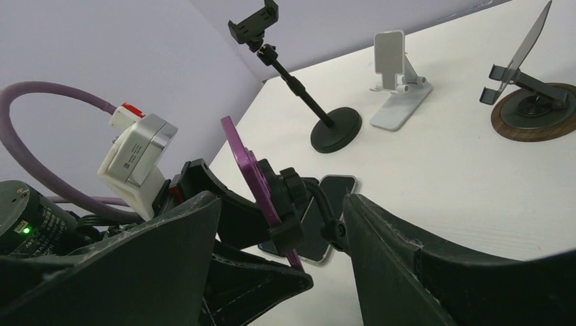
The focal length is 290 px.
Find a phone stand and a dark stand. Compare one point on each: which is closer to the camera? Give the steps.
Phone stand: pixel (388, 40), depth ~ 46.4 cm
Dark stand: pixel (337, 128), depth ~ 57.3 cm
Depths: 46.4 < 57.3
Closer to the camera: phone stand
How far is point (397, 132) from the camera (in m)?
0.491
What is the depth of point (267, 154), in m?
0.711
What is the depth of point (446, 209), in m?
0.358
